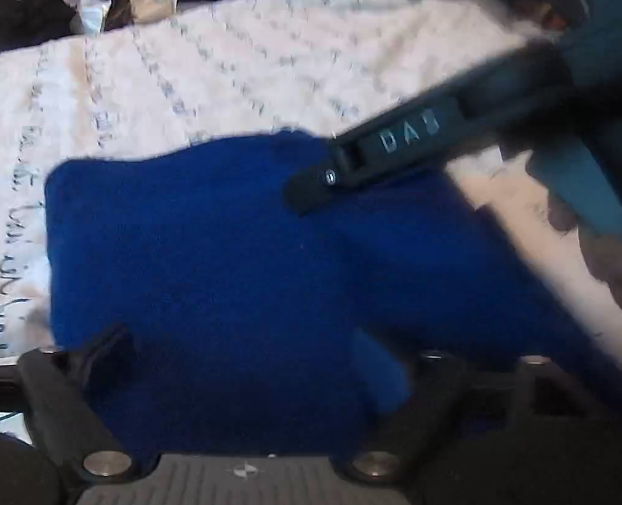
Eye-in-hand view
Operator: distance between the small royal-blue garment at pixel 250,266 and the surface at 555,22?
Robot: ~173.7 cm
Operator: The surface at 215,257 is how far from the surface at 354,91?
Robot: ~28.4 cm
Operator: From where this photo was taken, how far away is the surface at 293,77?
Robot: ~43.2 cm
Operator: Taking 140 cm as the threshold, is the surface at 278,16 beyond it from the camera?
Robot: no
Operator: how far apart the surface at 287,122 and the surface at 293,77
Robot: ~10.4 cm
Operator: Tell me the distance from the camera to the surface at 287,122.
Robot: ~35.5 cm
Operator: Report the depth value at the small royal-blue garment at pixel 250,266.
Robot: ~18.7 cm
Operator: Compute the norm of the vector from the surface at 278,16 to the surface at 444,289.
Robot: ~59.0 cm
